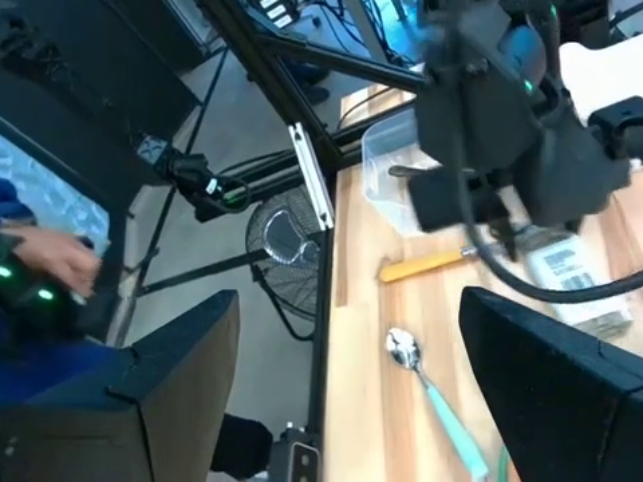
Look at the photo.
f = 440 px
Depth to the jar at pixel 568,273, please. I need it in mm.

~327 mm

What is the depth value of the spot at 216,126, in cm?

~300.5 cm

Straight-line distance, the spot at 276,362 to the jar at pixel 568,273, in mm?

~1350 mm

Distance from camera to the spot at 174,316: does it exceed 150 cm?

yes

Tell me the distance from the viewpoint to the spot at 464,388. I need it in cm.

~39.7 cm

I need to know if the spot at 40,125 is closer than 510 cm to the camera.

yes

